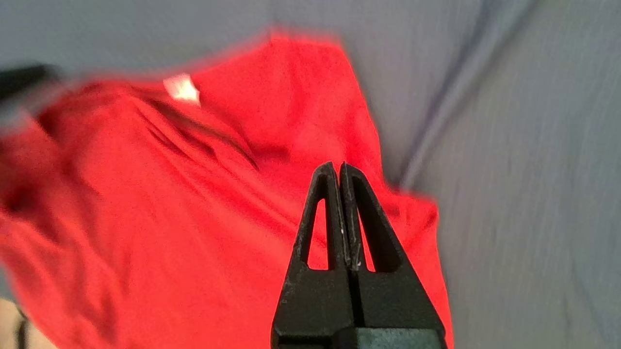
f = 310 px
Query: Say whether the spot at pixel column 156, row 219 is located less than 58 centimeters from the camera that shot this.
Result: Yes
Query: What's nearer the camera in this picture, the spot at pixel column 8, row 177 or the spot at pixel column 311, row 143? Answer in a sentence.
Result: I'd say the spot at pixel column 311, row 143.
Query: How far from the camera would you say the spot at pixel column 253, row 321 is in cm? Answer in a sentence.
Result: It's about 27.0 centimeters away.
Query: Between the spot at pixel column 311, row 143 and the spot at pixel column 457, row 129, how far is it in cm? Answer in a sentence.
Result: It comes to 11.2 centimeters.
Query: camera to the spot at pixel column 595, row 196 distance pls
Report lengths in cm. Tell me briefly.
Result: About 21.2 centimeters from the camera.
